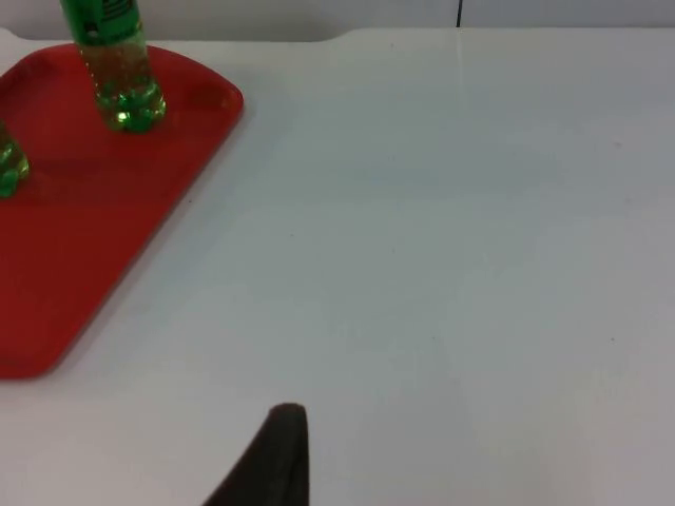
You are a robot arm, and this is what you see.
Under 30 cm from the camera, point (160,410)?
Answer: Nope.
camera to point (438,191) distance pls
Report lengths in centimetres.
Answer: 56 cm.
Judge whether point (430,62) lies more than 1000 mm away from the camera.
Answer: Nope.
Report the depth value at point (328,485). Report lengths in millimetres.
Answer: 398 mm.
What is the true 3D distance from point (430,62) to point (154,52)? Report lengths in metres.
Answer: 0.29 m.
